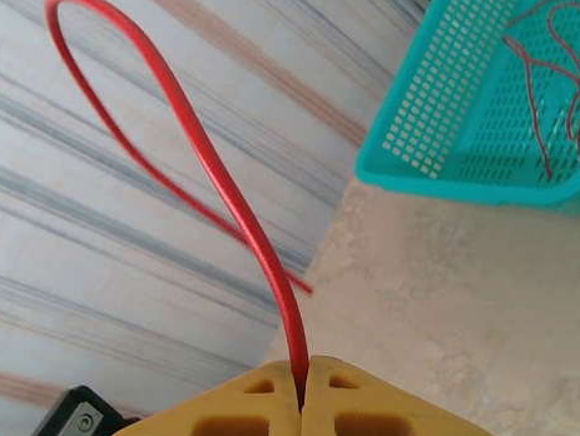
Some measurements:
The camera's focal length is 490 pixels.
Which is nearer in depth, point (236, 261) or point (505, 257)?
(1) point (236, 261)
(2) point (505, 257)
(2) point (505, 257)

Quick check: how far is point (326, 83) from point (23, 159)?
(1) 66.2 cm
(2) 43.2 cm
(2) 43.2 cm

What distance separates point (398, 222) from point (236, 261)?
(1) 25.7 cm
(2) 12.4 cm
(1) 25.7 cm

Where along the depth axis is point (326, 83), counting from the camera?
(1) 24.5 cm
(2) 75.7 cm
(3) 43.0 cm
(2) 75.7 cm

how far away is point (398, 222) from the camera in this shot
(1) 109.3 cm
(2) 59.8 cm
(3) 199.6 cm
(2) 59.8 cm

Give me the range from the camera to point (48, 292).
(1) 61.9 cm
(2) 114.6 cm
(1) 61.9 cm

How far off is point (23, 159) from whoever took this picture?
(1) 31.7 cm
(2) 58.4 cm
(2) 58.4 cm

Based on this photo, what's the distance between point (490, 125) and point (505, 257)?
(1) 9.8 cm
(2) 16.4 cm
(2) 16.4 cm

